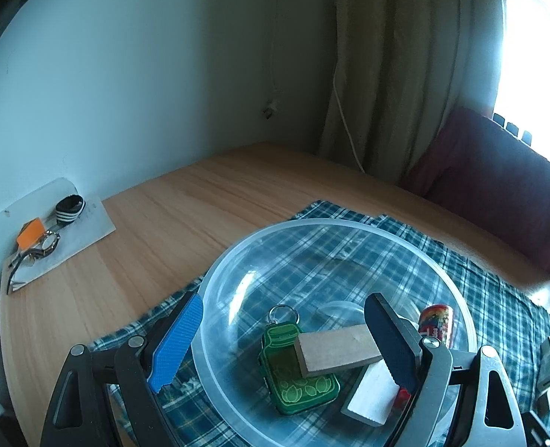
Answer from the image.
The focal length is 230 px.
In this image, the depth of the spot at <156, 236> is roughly 25.2 cm.
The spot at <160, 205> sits 31.0 cm from the camera.
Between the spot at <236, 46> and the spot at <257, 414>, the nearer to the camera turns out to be the spot at <257, 414>.
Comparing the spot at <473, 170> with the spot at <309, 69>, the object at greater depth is the spot at <309, 69>.
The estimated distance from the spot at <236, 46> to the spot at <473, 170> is 60.7 cm.
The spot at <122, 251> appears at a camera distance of 22.4 cm.
